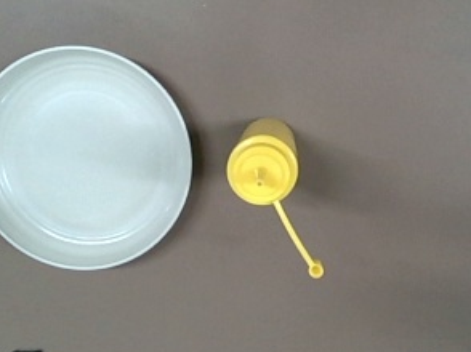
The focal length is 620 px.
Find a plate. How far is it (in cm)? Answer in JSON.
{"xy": [79, 144], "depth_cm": 55.4}
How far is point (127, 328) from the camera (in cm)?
58.3
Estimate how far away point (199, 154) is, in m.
0.557
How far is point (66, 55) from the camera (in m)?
0.529
